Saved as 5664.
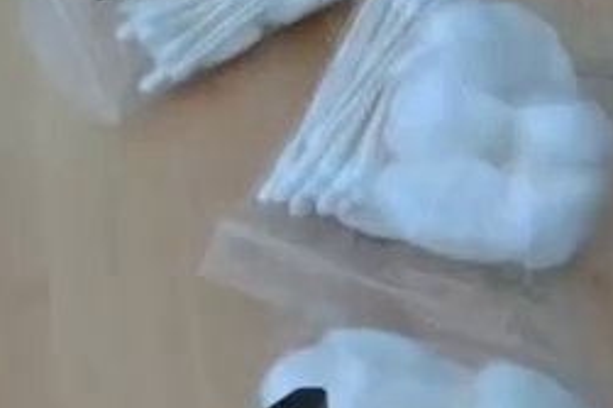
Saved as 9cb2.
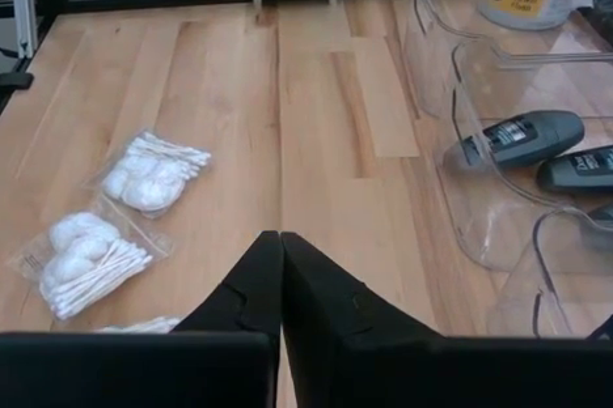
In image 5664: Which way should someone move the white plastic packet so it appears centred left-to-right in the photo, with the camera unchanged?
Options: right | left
left

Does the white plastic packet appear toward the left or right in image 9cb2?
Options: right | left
left

